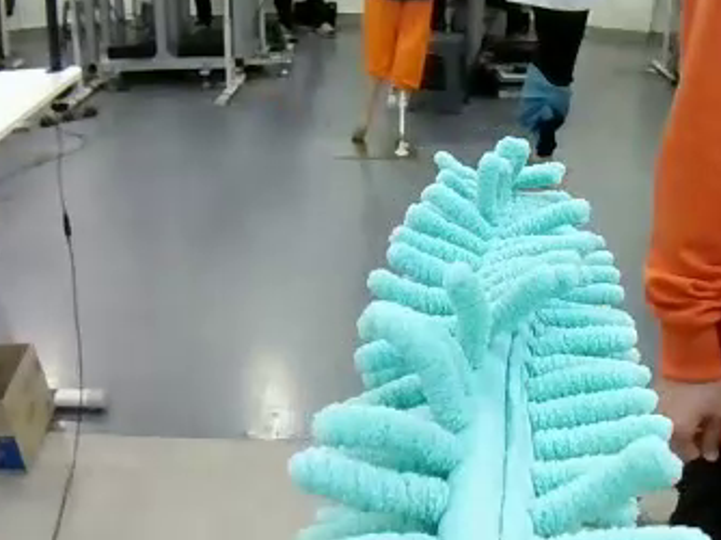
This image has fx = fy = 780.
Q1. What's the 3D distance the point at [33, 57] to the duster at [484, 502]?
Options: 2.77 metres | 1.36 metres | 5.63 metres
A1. 5.63 metres

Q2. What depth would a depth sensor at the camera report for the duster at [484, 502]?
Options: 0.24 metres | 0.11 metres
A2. 0.11 metres

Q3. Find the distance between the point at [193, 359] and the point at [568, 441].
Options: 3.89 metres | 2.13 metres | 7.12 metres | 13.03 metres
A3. 2.13 metres

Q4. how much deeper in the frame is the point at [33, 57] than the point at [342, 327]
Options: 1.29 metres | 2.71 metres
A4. 2.71 metres

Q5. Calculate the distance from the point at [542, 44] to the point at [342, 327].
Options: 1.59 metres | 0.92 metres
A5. 1.59 metres

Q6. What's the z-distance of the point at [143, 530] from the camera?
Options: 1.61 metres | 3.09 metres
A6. 1.61 metres

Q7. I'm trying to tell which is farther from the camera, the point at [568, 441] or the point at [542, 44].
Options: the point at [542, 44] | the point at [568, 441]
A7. the point at [542, 44]

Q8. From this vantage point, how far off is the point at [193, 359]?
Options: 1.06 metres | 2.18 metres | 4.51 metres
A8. 2.18 metres

